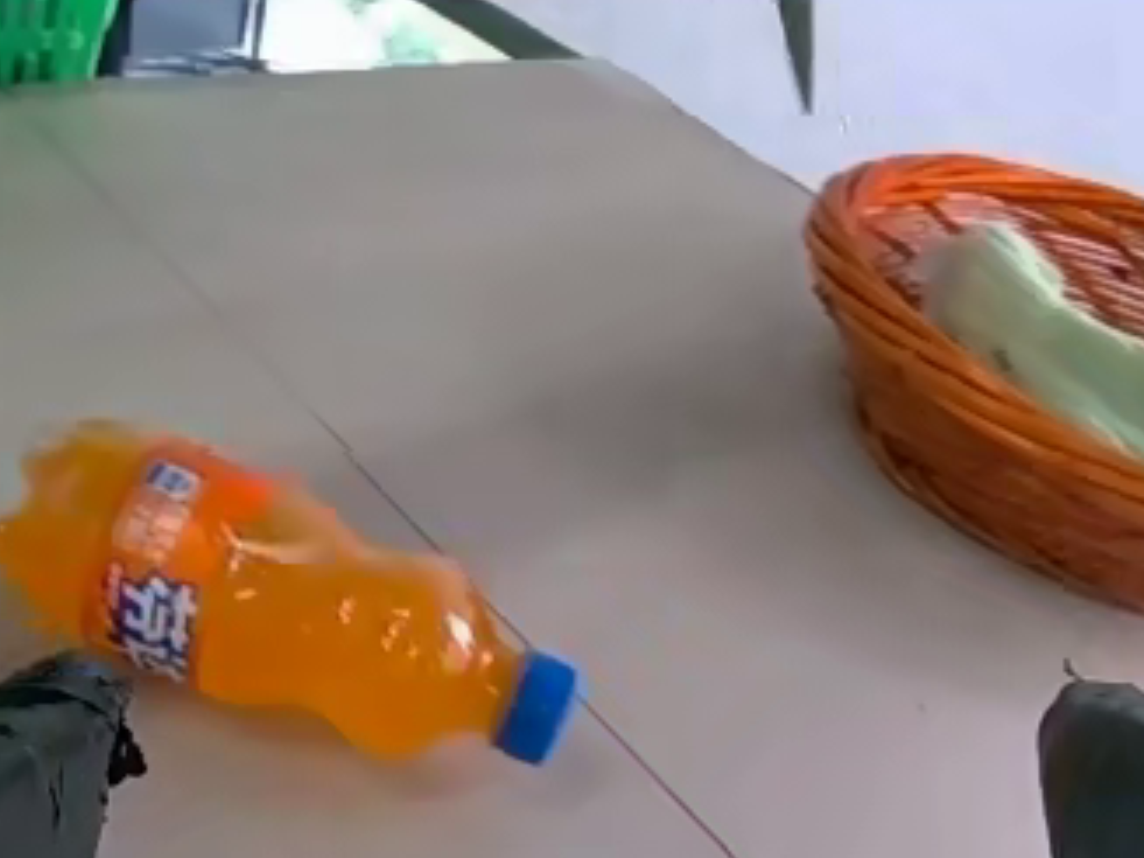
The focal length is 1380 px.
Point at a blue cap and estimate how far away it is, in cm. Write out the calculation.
Position in the image: (544, 698)
Endpoints: (518, 759), (560, 659)
Size in pixels = √((560 - 518)² + (759 - 659)²) = 108 px
True size ≈ 2.9 cm
Depth = focal length × true size / size in pixels = 1380 × 2.9 / 108 = 37.1 cm
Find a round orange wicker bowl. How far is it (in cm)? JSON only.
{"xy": [1135, 534], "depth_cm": 47.5}
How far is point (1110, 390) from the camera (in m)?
0.49
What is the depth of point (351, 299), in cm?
55.8
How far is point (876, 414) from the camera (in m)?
0.53
